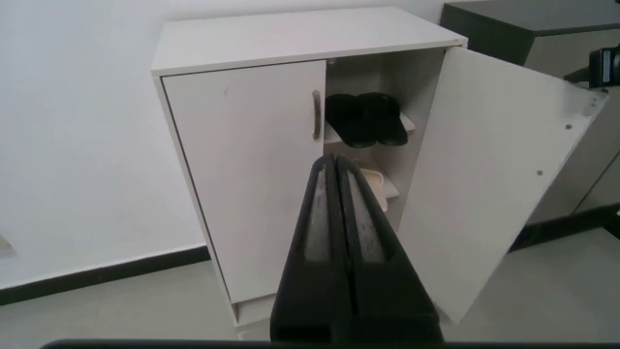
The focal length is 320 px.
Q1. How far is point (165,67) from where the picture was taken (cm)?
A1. 40.8 cm.

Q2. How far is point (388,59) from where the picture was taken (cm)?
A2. 76.7 cm.

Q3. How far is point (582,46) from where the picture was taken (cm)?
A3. 60.8 cm.

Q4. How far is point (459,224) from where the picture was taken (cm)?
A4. 68.6 cm.

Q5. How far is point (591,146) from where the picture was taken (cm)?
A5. 85.1 cm.

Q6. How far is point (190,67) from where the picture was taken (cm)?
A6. 41.6 cm.

